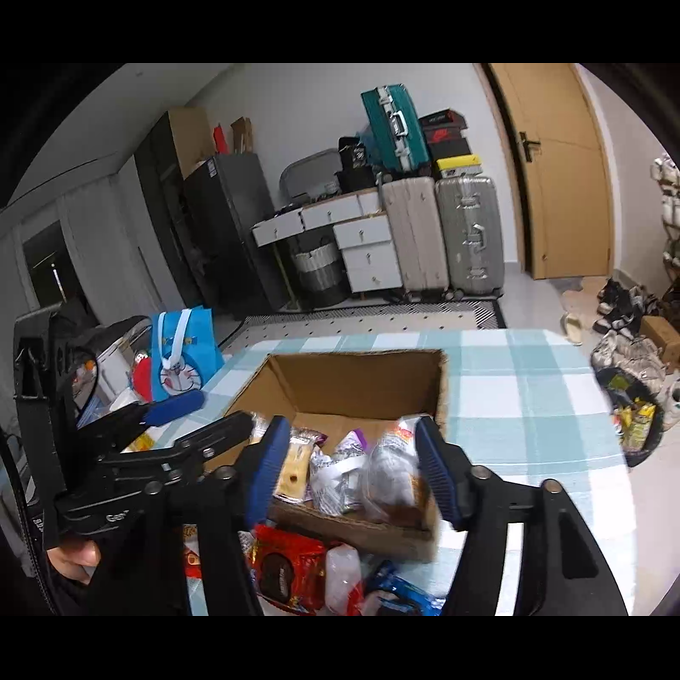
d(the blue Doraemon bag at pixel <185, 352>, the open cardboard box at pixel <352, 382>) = 47.3 cm.
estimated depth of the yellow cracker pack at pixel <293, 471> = 21.4 cm.
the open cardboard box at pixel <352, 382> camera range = 28.3 cm.
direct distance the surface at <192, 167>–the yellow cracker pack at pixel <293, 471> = 264.2 cm.
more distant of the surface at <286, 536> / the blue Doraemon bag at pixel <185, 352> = The blue Doraemon bag at pixel <185, 352>.
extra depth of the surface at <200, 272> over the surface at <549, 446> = 200.4 cm.
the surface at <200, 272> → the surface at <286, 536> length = 270.2 cm.
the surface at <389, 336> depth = 48.4 cm.
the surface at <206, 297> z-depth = 235.6 cm.
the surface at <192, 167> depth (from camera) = 154.4 cm.
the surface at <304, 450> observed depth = 22.7 cm.
